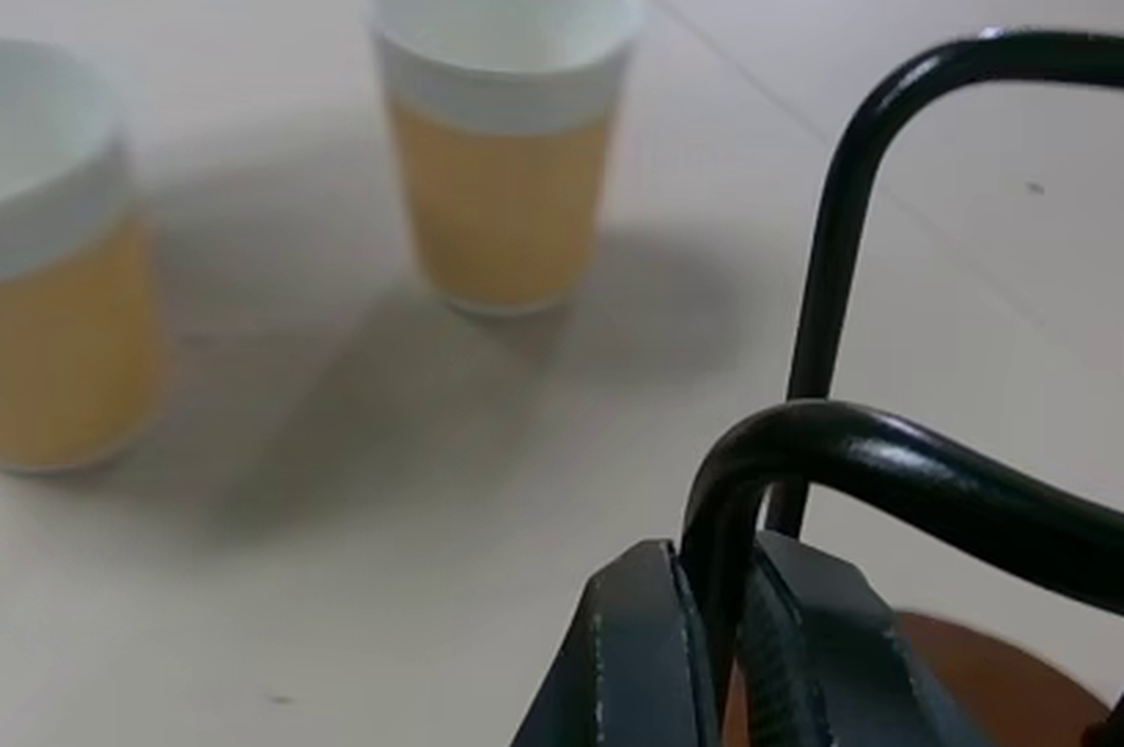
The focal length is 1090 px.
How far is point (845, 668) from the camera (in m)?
0.07
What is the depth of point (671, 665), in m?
0.07
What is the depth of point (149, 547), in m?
0.27
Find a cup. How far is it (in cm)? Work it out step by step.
Location: (504, 45)
Endpoints: (391, 118), (607, 142)
Span in pixels = √((607 − 391)² + (142 − 118)²) = 217 px
Real span ≈ 5.9 cm
Depth = focal length × real span ÷ span in pixels = 1090 × 5.9 ÷ 217 = 29.6 cm
